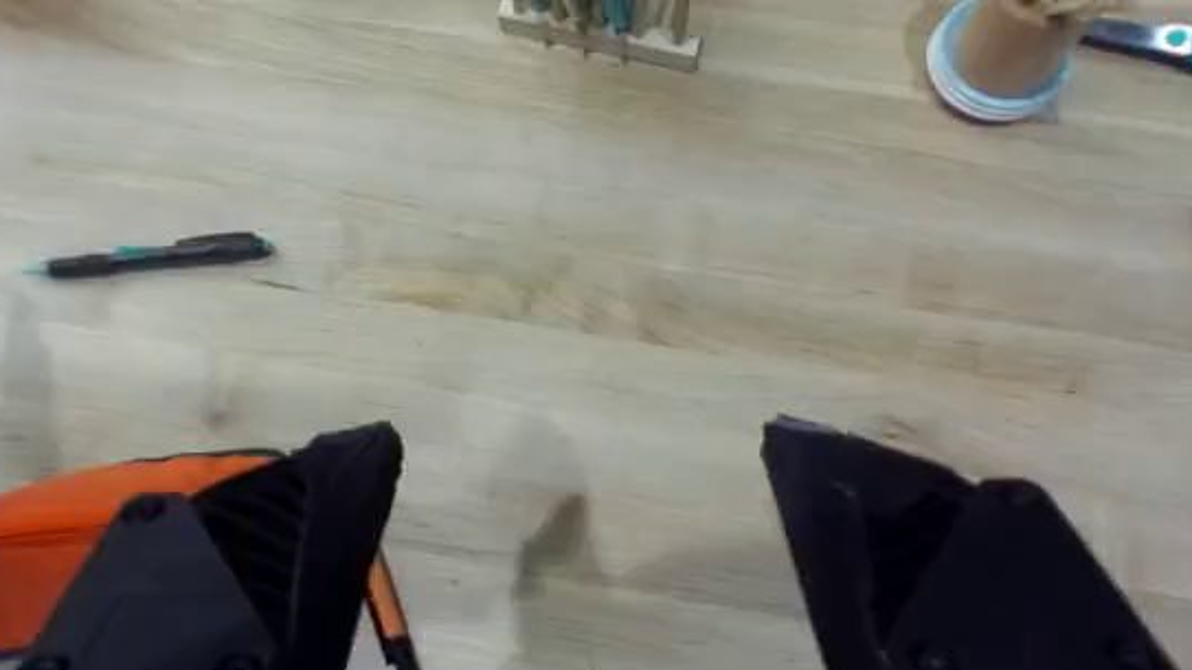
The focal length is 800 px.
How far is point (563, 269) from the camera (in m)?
0.472
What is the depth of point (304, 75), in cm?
50.9
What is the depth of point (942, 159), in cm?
48.3
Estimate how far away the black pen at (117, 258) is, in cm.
49.5
